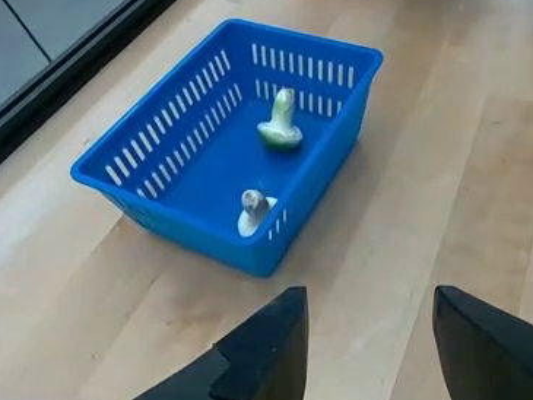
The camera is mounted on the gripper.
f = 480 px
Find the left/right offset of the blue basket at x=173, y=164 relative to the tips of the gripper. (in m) 0.107 left
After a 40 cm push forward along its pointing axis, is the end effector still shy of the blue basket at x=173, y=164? No
